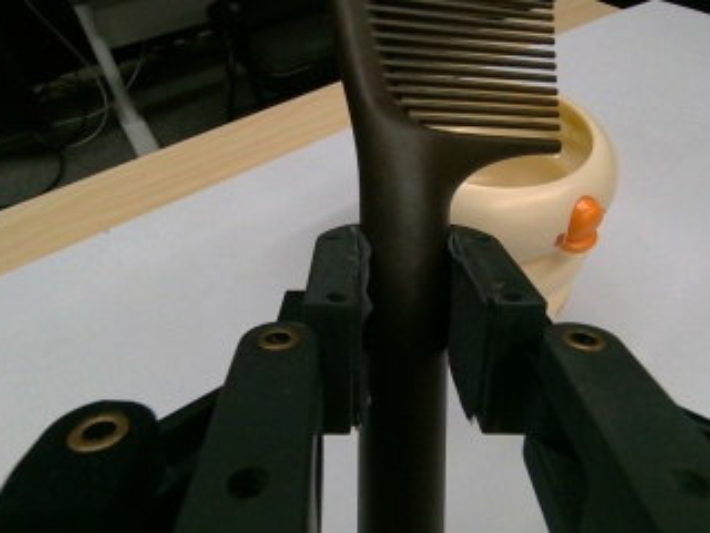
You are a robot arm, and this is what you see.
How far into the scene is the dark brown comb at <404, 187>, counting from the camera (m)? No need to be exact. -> roughly 0.10 meters
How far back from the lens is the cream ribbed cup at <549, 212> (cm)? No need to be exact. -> roughly 17 centimeters
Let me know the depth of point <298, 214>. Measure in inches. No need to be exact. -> roughly 12 inches
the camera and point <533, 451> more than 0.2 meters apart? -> nope
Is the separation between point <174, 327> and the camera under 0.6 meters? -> yep
